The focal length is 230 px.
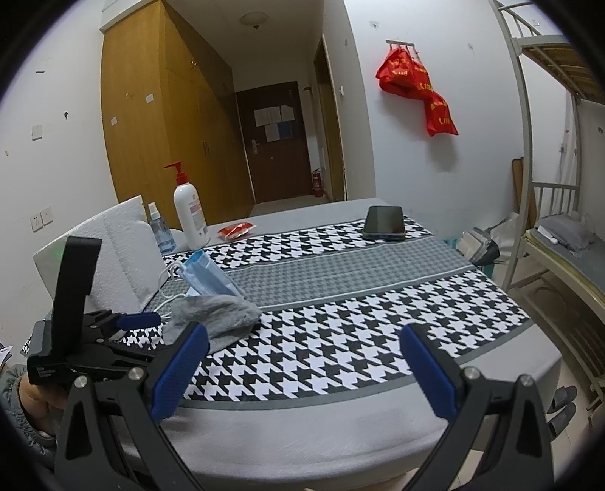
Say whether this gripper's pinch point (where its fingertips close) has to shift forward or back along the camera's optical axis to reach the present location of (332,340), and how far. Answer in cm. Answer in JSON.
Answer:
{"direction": "forward", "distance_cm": 8.4}

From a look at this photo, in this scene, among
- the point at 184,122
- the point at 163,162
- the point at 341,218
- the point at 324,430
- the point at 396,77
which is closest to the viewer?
the point at 324,430

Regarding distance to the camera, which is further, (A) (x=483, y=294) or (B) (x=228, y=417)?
(A) (x=483, y=294)

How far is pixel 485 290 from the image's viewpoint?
0.222 meters

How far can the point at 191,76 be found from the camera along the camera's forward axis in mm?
1445

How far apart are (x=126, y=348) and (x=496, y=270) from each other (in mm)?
1946

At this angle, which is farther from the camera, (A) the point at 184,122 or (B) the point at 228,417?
(A) the point at 184,122

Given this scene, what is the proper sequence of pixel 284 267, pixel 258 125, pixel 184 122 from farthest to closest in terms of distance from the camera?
pixel 258 125 > pixel 184 122 > pixel 284 267

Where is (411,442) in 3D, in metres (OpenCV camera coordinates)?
(0.075, 0.128, 0.108)

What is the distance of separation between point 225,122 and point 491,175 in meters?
3.035

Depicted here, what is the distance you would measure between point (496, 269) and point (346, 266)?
1689 millimetres

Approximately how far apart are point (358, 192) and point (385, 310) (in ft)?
5.392

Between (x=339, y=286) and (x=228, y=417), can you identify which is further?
(x=339, y=286)

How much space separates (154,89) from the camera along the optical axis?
3.311 feet

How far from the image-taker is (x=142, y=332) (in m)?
0.250

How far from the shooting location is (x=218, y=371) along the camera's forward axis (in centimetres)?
19.2

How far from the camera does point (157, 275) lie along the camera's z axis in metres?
0.343

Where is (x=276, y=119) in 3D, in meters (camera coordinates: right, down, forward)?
(-0.436, -2.282, 3.337)

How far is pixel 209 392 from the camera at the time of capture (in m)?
0.171

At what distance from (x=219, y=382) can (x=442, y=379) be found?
187 millimetres

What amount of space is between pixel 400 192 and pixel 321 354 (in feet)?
4.558

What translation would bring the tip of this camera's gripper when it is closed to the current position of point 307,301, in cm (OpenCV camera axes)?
(0.4, 1.6, 14.4)

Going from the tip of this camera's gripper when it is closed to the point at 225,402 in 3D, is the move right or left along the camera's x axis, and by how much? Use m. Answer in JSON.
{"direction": "left", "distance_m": 0.067}

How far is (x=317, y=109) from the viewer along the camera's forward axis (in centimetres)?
278.6

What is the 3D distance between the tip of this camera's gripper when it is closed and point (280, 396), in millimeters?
87

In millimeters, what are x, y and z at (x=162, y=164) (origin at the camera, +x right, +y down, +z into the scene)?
(-952, -631, 1274)

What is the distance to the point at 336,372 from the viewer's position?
0.587 feet
